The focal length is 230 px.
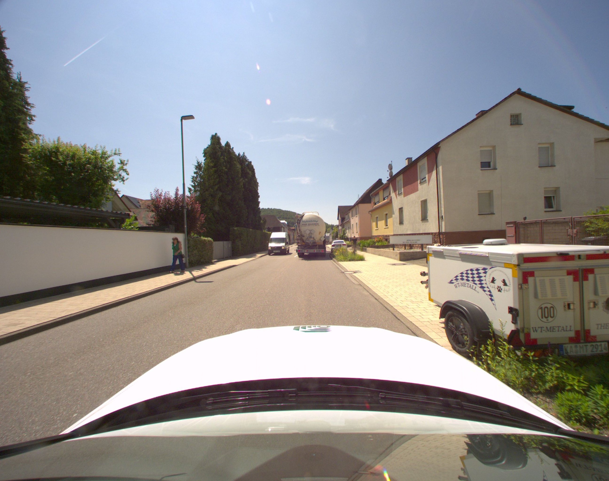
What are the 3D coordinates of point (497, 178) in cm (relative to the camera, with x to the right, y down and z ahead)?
(1164, -366, 1402)

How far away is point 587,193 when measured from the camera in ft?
45.8

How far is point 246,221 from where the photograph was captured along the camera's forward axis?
27.4 meters

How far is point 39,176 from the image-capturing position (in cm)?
1204

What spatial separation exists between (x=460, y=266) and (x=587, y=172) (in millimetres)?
18976

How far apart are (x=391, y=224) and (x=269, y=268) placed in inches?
612

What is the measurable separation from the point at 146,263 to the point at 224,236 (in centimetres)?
1653

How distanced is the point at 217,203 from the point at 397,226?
57.3 ft

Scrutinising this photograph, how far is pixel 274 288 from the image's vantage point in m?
7.24

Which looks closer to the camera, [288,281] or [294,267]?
[288,281]

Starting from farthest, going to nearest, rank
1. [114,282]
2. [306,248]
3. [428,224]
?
[306,248] → [428,224] → [114,282]

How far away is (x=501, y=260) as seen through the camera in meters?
2.40

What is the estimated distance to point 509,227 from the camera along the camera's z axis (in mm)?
9656

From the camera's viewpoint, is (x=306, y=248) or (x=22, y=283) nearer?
(x=22, y=283)

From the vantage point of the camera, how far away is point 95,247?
7343 mm

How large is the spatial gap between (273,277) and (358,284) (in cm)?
368

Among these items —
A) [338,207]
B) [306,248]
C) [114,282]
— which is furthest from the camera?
[338,207]

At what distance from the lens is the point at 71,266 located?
6.57 meters

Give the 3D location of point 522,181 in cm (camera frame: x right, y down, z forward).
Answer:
(1315, -349, 1403)

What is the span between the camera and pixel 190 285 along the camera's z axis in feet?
27.2

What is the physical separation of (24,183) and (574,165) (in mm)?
30683

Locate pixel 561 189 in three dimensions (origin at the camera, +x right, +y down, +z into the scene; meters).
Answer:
(15.53, -2.99, 13.98)

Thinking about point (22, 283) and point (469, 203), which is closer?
point (22, 283)
